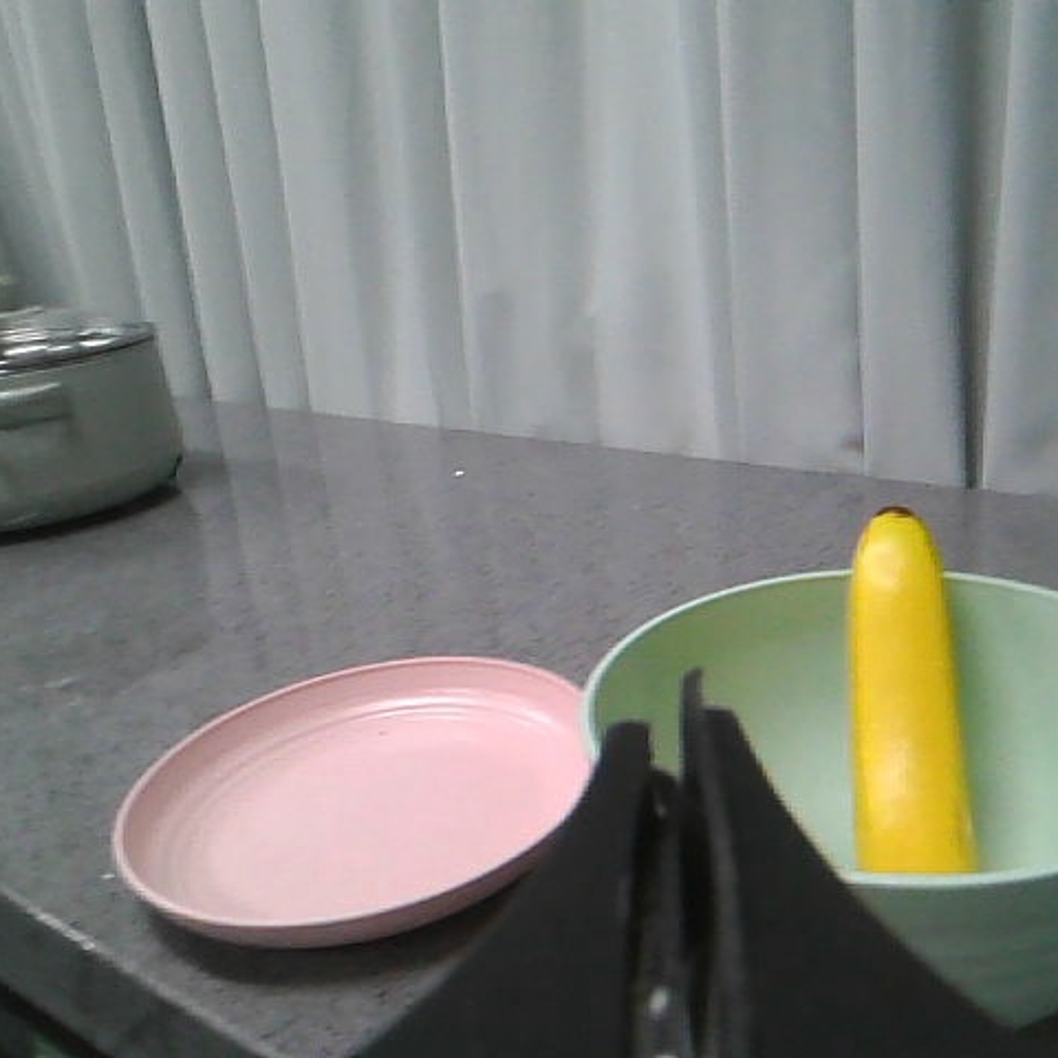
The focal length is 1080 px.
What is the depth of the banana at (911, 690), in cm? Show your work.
Real span ≈ 3.7 cm
Edges: (852, 695), (955, 687)
Span in the image = √((955 − 852)² + (695 − 687)²) = 103 px
Depth = focal length × real span / span in the image = 1080 × 3.7 / 103 = 38.8 cm
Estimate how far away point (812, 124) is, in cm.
81.8
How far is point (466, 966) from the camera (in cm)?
7.2
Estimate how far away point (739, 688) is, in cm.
43.7
